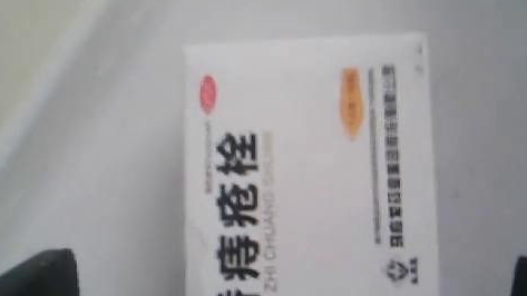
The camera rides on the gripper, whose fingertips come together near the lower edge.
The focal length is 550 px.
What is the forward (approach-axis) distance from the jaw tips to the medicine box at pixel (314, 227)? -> 0.6 cm
